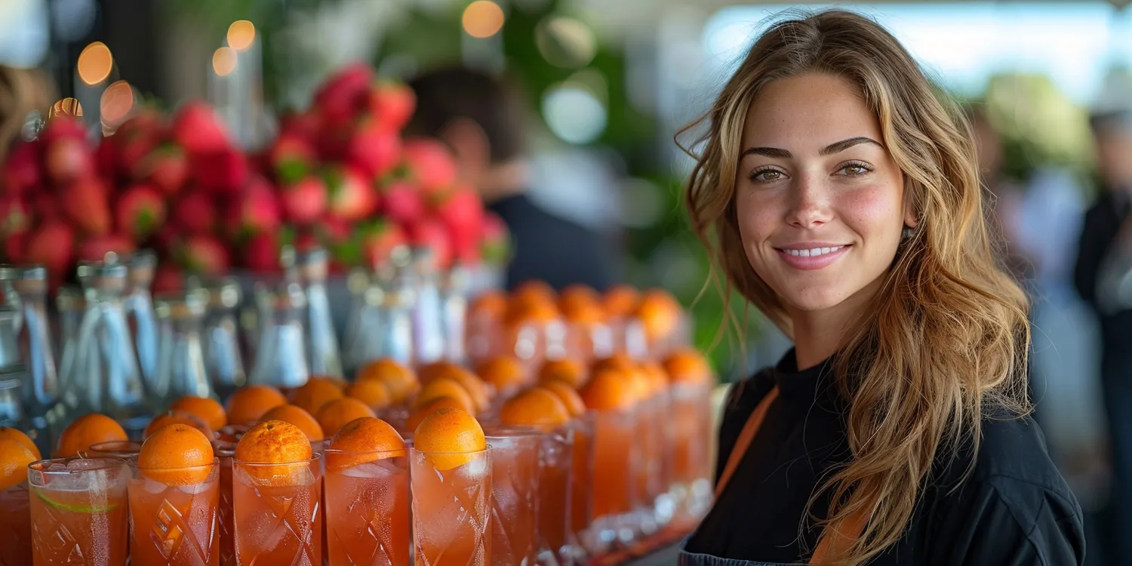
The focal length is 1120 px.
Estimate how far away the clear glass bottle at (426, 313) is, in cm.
223.6
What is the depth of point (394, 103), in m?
2.598
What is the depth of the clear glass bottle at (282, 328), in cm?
186.1
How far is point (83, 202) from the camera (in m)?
2.154
